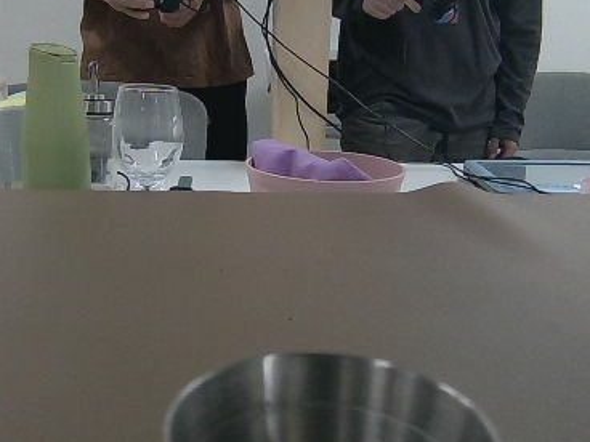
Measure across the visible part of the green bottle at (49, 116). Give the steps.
Real size ~ 5.8 cm
Endpoints: (24, 116), (84, 116)
Apparent size = 84 - 24 = 60 px
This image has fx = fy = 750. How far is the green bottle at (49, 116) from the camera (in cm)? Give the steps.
Distance from the camera = focal length * real size / apparent size = 750 * 5.8 / 60 = 72.5 cm
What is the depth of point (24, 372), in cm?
36.1
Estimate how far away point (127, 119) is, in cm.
78.2
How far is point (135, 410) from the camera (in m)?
0.330
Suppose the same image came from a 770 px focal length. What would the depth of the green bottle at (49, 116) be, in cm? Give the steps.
Distance from the camera = focal length * real size / apparent size = 770 * 5.8 / 60 = 74.4 cm
